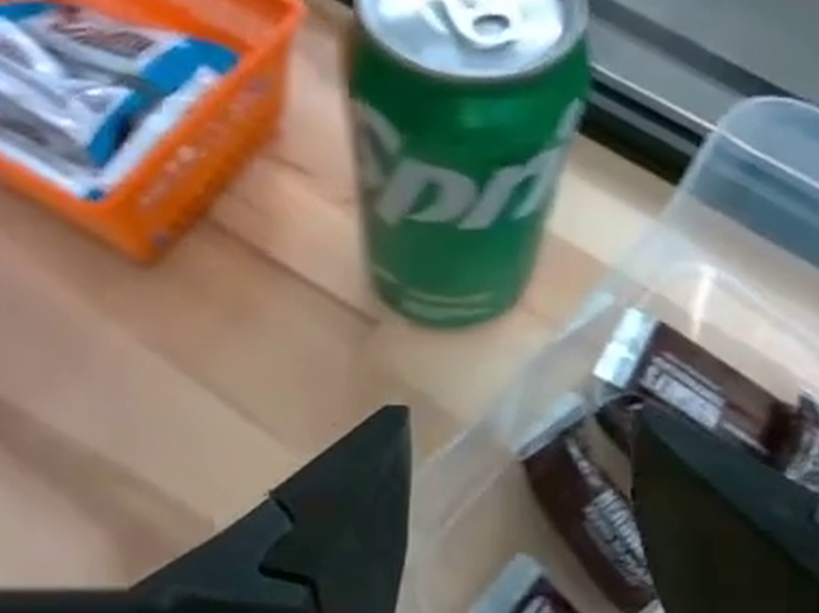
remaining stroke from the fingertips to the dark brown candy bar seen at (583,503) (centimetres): 8.5
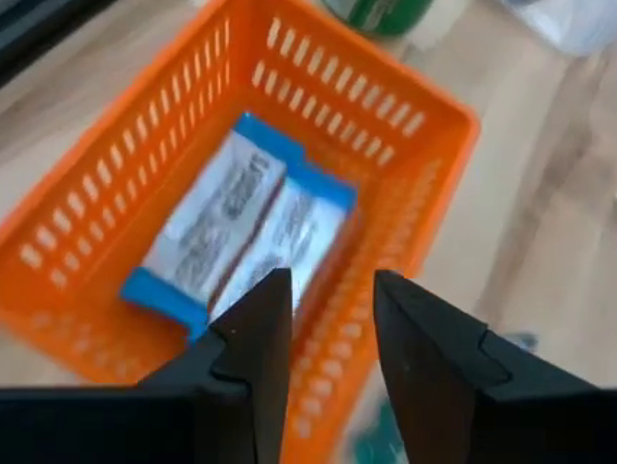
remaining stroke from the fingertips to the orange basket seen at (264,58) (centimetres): 11.8
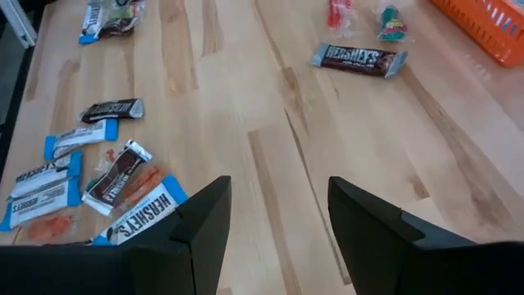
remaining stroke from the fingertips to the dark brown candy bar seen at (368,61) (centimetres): 18.4
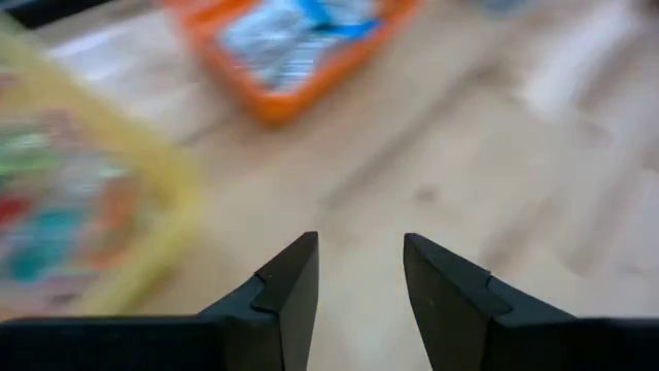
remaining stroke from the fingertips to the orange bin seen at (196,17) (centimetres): 14.6
